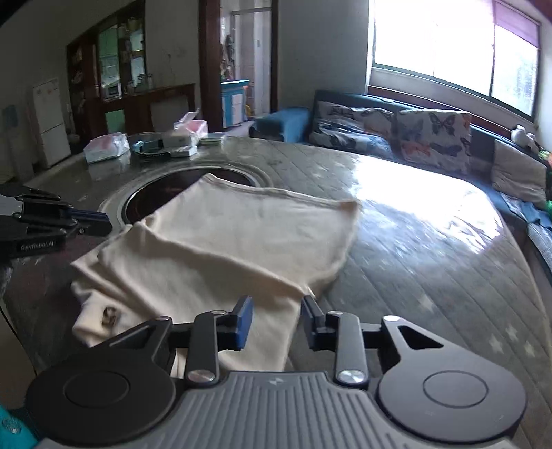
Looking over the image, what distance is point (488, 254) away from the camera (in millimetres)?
297

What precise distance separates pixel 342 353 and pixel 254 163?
50.5cm

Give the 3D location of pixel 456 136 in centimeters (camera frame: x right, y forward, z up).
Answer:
(135.8, 145.2, 77.2)

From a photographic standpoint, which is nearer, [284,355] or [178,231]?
[284,355]

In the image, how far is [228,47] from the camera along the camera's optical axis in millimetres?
3176

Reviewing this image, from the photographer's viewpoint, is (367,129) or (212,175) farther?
(367,129)

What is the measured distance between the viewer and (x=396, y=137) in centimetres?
168.5

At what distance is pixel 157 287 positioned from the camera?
0.791ft

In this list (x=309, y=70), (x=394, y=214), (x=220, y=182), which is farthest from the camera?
(x=309, y=70)

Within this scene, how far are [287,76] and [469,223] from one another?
2131mm

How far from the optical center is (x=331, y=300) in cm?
24.6

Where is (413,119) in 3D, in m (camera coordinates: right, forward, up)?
(1.032, 1.563, 0.899)

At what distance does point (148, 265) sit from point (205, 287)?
82 millimetres

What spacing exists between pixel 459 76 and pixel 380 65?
2.986ft

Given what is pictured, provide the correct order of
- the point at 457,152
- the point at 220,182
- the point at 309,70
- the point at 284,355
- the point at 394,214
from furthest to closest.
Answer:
1. the point at 309,70
2. the point at 457,152
3. the point at 220,182
4. the point at 394,214
5. the point at 284,355

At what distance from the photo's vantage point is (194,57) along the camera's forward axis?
2.092 m

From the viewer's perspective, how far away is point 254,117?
159.19 inches

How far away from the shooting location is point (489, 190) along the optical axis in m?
1.309

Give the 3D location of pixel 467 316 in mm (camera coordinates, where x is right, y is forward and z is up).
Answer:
(213, 216, -85)

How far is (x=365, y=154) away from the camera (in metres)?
1.596

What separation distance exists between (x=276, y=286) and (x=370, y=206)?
245 millimetres

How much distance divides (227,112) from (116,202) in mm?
3181

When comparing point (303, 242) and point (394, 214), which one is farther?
point (394, 214)
